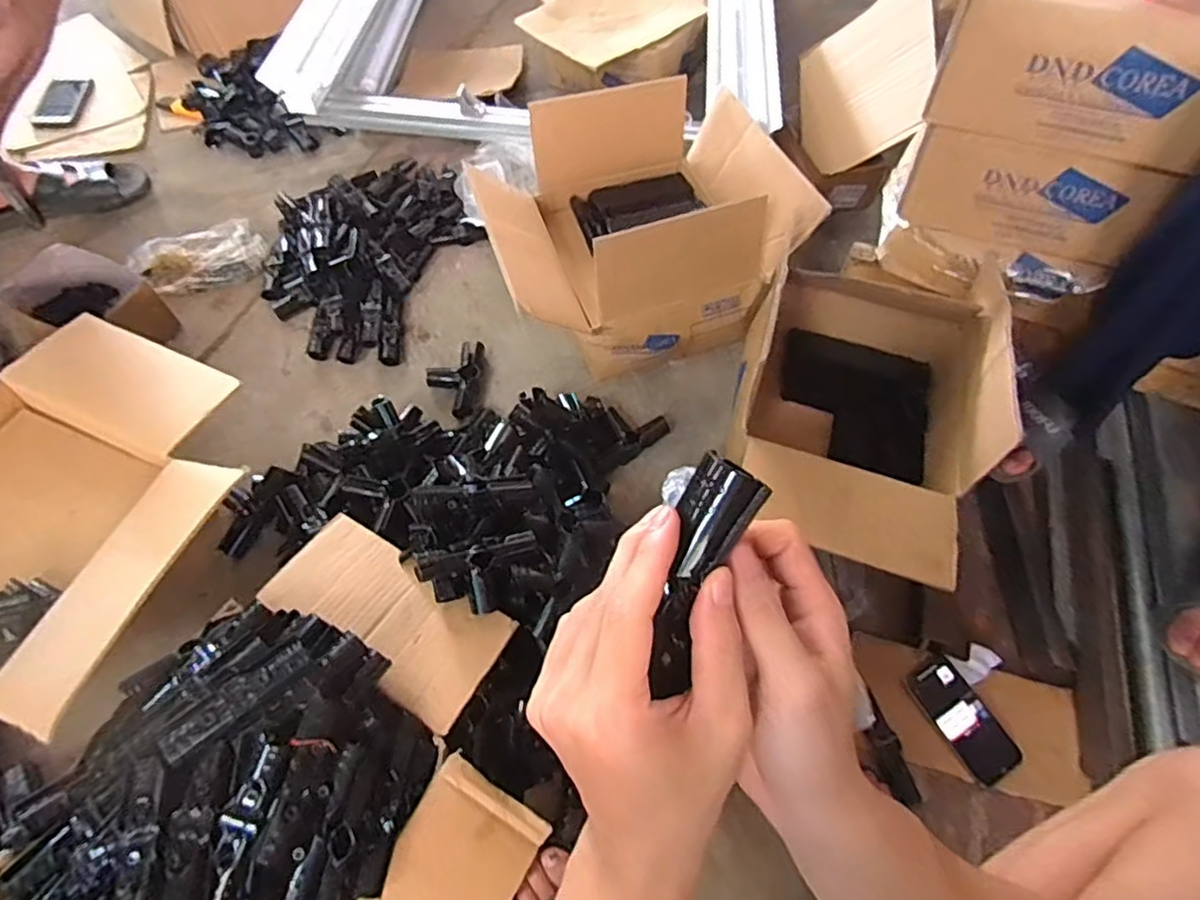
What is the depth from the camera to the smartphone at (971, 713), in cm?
79.0
